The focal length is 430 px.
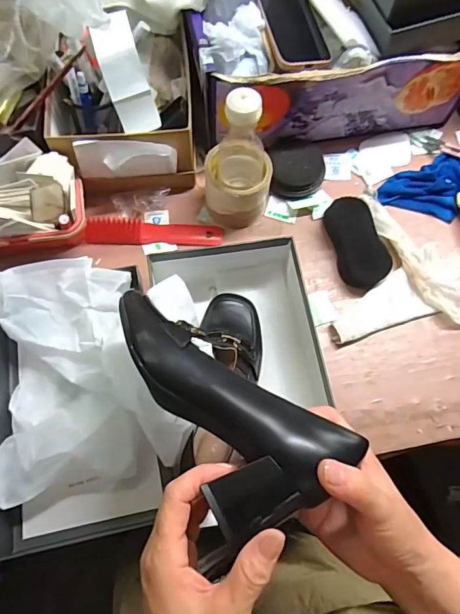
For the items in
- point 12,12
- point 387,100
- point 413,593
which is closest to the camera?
point 413,593

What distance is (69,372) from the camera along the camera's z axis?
50.1cm

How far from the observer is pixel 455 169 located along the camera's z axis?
0.648m

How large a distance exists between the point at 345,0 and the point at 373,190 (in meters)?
0.263

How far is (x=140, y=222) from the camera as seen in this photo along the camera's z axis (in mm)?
611

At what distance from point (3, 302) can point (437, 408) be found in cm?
53.2

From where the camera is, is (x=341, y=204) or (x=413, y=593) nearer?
(x=413, y=593)

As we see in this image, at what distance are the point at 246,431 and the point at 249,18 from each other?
1.765 ft

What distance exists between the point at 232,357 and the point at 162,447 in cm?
11.2

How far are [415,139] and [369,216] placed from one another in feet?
0.648

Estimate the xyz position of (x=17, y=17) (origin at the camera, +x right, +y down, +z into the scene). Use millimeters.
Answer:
(-263, -357, 532)

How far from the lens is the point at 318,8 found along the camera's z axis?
57.0 centimetres

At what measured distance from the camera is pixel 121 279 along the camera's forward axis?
1.709ft

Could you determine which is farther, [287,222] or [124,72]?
[287,222]

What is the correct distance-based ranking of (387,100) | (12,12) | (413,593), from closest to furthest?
(413,593) < (12,12) < (387,100)

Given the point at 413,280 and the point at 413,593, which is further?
the point at 413,280

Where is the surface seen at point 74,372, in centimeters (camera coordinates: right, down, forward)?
(-18.0, 7.5, 49.9)

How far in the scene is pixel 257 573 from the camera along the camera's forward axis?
248 millimetres

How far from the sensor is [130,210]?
0.626m

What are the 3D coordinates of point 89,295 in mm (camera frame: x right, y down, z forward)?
(-161, -13, 494)

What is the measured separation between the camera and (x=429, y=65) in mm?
576

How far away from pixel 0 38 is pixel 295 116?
39.0cm

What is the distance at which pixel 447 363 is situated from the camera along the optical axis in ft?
1.832
